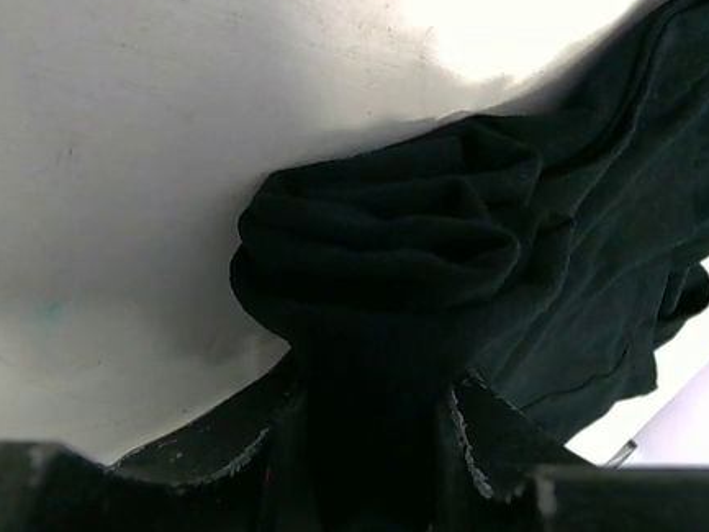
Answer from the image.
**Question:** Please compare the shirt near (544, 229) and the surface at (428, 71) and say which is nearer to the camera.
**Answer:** The surface at (428, 71).

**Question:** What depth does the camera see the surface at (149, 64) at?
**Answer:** 8.9 cm.

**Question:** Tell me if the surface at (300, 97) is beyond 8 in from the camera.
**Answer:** Nope.

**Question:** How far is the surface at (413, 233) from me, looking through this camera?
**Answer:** 12.0 cm.

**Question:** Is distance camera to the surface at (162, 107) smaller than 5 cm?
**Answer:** Nope.

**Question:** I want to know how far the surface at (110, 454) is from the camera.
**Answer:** 14.9 cm.

